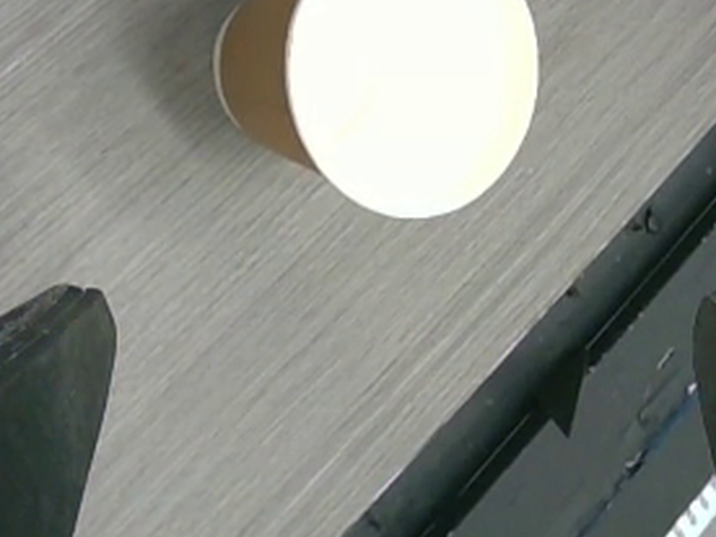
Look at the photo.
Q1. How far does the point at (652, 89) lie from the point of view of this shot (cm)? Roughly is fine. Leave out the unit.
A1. 47

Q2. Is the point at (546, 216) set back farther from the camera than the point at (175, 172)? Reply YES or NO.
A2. YES

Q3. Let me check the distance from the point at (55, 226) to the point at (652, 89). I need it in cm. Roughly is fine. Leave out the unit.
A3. 28

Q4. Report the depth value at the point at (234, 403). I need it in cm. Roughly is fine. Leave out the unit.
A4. 39

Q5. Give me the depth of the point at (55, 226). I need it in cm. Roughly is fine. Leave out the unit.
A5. 35

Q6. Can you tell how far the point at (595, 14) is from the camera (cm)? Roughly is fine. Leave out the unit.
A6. 45

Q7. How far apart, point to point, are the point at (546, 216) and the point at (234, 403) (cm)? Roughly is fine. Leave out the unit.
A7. 16

